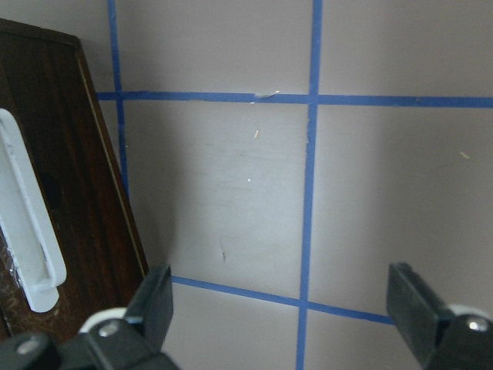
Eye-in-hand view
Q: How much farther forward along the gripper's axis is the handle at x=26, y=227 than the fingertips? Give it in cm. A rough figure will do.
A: 15
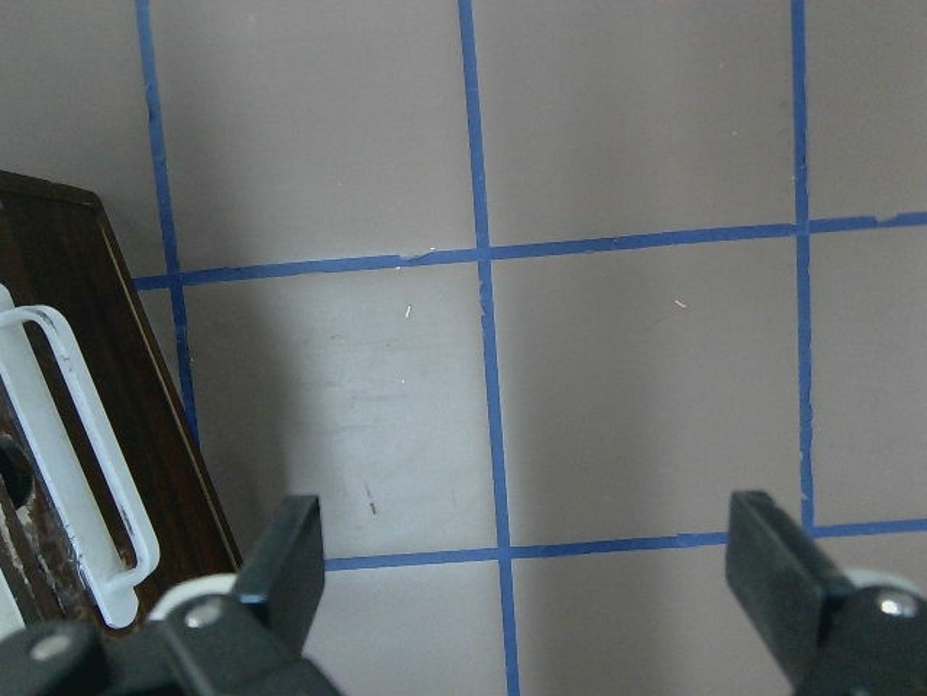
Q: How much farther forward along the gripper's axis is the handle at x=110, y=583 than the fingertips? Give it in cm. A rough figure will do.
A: 18
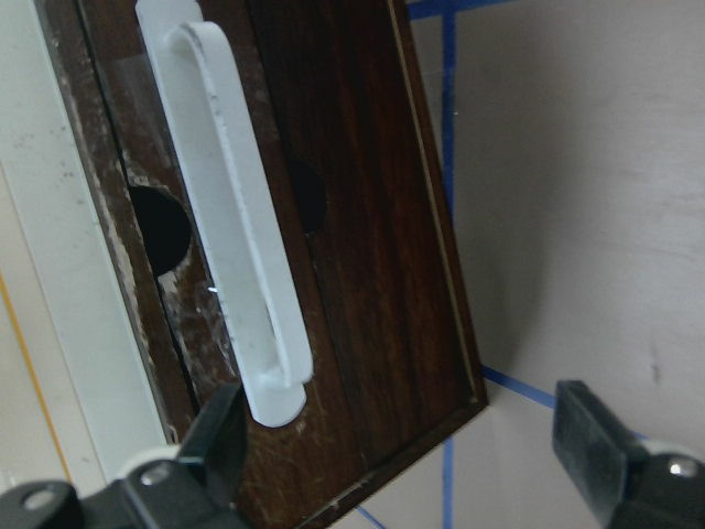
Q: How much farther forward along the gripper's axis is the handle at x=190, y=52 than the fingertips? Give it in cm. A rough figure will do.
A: 8
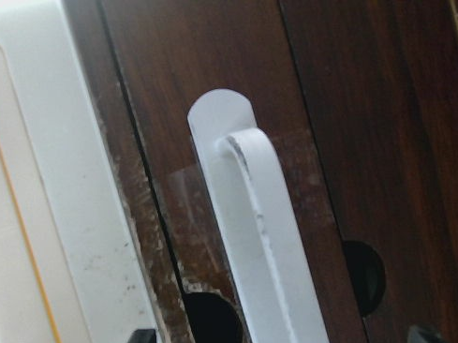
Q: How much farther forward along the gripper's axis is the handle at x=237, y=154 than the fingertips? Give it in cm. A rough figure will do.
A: 2
